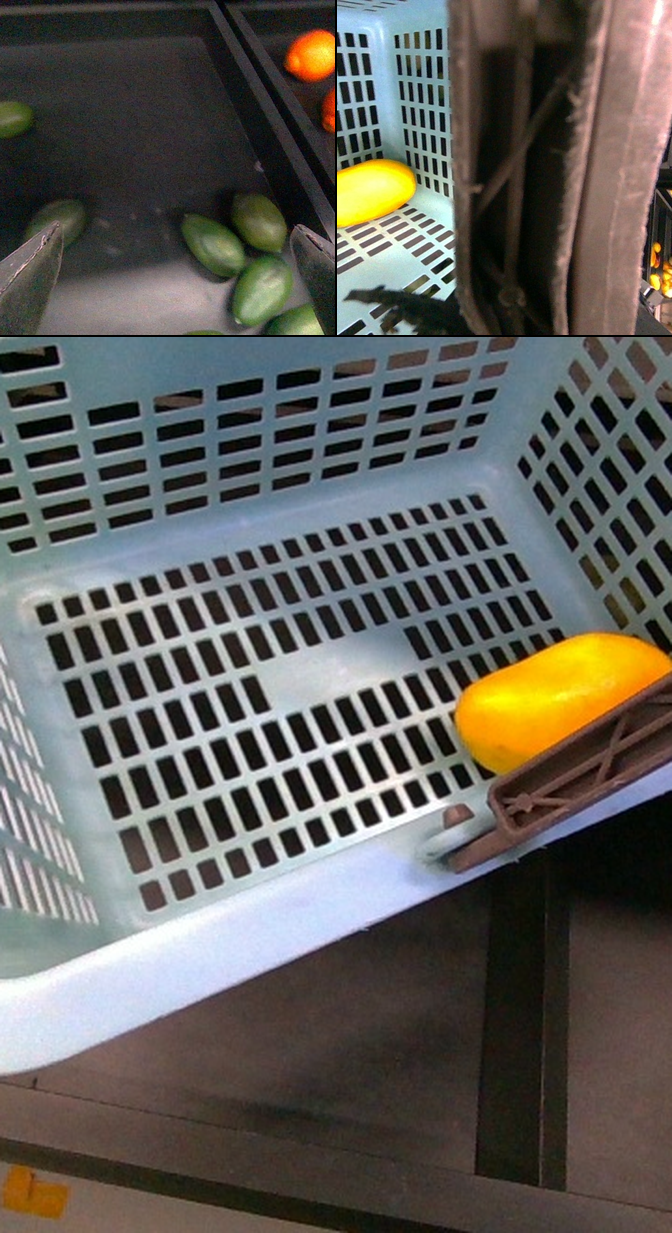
- How far to the left or right of where the gripper is pointing is the black divider @ x=278, y=139? [mm]
- For the black divider @ x=278, y=139: 177 millimetres to the right.
- if the hand moves 600 millimetres straight ahead, does it still fall short of the black divider @ x=278, y=139
Reply YES or NO.
- NO
